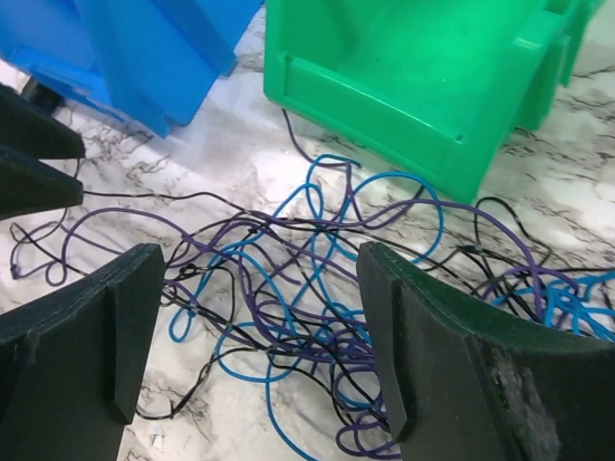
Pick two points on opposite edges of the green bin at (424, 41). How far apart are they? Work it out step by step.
Actual size ~ 13.0 cm
Edges: (266, 63), (573, 63)
Size in pixels = 573 - 266 = 307 px
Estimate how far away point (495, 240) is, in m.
0.192
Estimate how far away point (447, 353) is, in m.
0.077
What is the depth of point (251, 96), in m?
0.277
